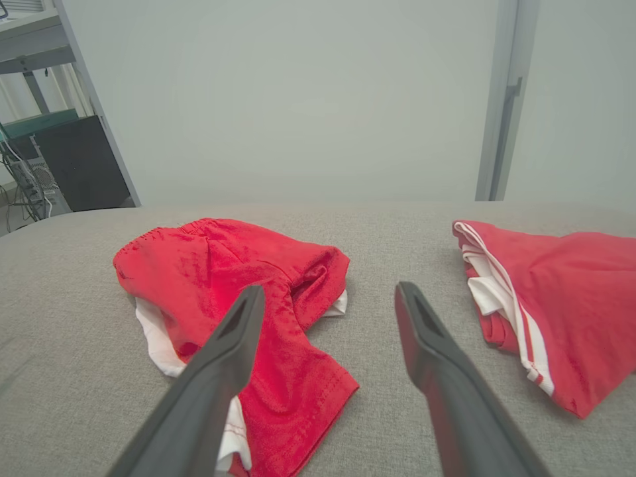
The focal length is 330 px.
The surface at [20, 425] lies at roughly 23.2 cm from the camera.
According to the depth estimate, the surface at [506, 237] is 30.2 cm from the camera.
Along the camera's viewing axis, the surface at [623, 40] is 58.7 cm out.
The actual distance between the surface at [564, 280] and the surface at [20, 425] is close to 41.8 cm.
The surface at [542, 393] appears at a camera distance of 20.1 cm.
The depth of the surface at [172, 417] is 6.0 cm.
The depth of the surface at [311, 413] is 20.1 cm.
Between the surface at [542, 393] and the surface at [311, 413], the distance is 15.2 cm.
